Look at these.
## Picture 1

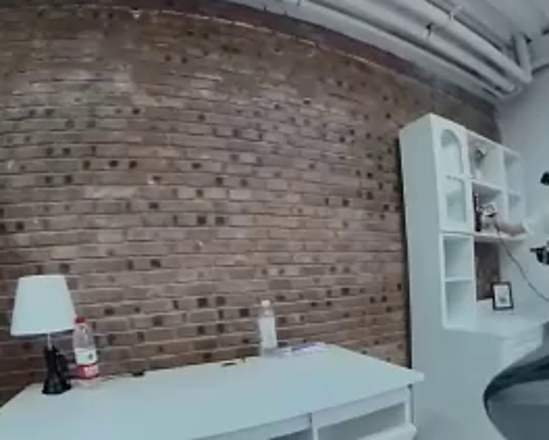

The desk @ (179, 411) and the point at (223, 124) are 1.22 meters apart.
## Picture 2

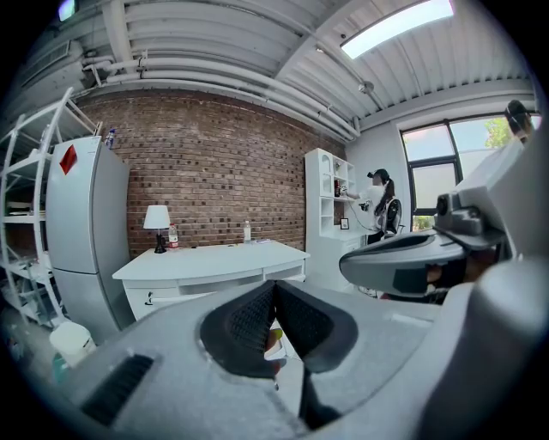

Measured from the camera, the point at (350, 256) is 0.11 meters away.
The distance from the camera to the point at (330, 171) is 1.66 meters.
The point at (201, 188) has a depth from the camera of 1.18 meters.
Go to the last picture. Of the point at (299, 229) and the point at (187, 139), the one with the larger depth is the point at (299, 229).
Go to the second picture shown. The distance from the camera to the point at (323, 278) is 1.48 meters.
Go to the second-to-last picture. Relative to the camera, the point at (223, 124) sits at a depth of 1.51 meters.
